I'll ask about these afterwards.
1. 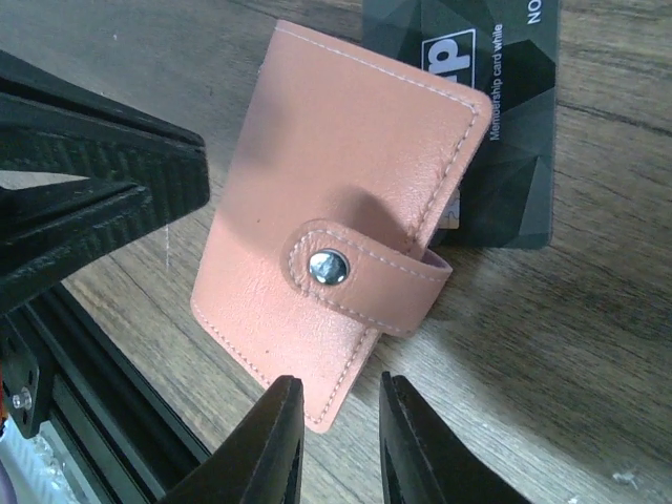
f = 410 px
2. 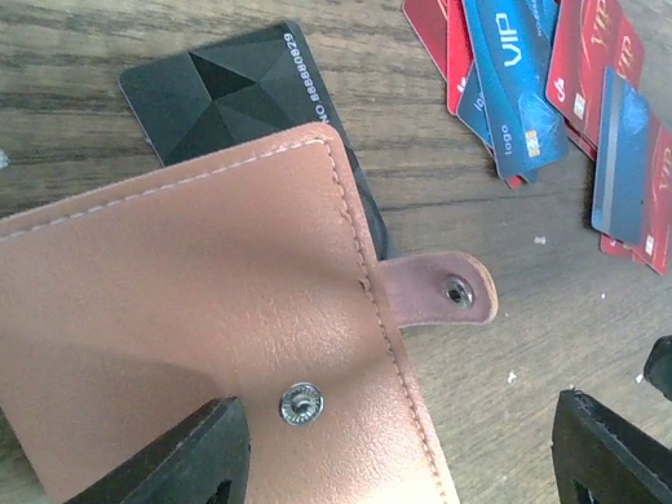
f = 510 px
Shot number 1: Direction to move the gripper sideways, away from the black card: left.
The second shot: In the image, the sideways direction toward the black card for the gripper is left.
